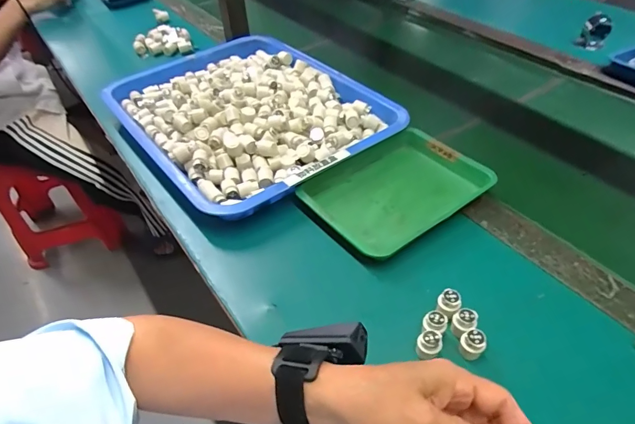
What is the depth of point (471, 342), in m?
0.357
